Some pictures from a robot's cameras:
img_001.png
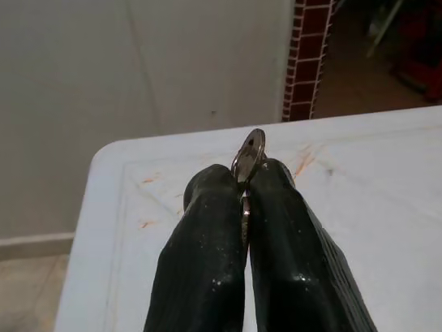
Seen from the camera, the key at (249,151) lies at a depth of 9.9 cm.
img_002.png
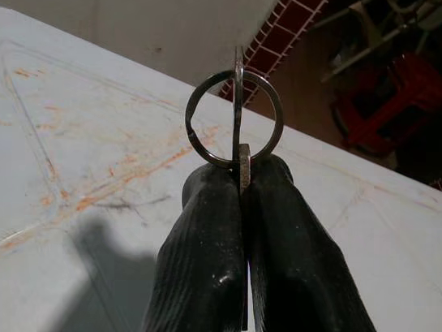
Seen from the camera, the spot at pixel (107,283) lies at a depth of 14.8 cm.
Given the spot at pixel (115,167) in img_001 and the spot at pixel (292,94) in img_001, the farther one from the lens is the spot at pixel (292,94) in img_001.
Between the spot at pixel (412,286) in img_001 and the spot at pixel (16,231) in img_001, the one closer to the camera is the spot at pixel (412,286) in img_001.
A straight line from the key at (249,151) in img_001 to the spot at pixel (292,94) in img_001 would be 60.6 cm long.
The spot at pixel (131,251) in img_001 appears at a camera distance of 20.0 cm.
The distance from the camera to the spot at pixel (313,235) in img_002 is 6.4 cm.
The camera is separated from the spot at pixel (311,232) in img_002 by 6.5 cm.
